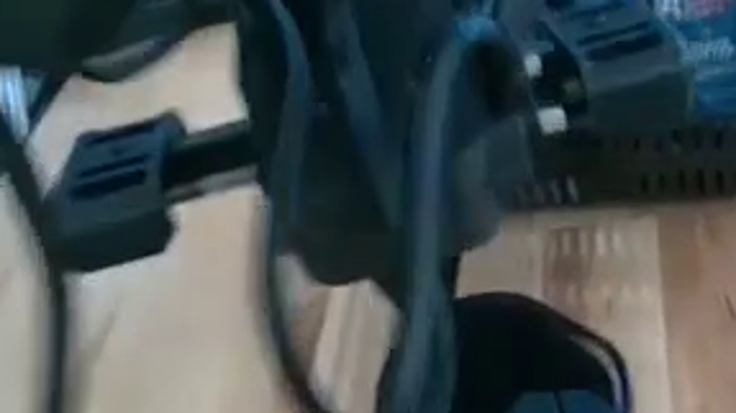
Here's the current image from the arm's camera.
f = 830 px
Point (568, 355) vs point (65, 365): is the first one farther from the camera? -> no
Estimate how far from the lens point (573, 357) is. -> 10.8 in
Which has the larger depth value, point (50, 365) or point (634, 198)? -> point (50, 365)
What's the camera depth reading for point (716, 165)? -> 11.4 in
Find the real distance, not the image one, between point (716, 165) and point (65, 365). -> 10.8 in
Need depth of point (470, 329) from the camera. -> 11.8 in
